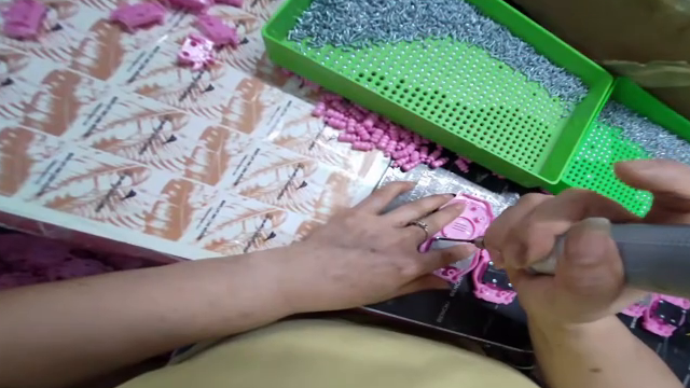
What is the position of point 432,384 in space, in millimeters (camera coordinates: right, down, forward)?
(48, 142, 170)

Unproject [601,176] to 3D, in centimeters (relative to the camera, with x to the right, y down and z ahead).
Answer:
(24.1, -2.2, 28.9)

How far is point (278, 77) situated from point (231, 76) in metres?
0.030

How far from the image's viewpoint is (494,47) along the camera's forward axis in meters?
0.291

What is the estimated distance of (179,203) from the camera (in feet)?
0.815

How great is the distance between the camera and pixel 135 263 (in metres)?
0.242

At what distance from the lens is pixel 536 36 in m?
0.283

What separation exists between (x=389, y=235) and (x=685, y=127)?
1.083 ft

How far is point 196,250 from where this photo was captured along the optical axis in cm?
24.3

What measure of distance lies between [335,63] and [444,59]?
0.290 feet

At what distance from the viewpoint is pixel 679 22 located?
236mm

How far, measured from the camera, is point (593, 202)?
124 mm

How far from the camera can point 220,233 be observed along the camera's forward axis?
247 mm

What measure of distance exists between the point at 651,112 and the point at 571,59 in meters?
0.107

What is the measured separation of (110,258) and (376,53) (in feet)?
0.850

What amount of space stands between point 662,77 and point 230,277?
374mm

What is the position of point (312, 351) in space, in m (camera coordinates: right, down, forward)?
(-0.018, 0.119, 0.187)

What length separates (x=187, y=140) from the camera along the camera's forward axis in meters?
0.257
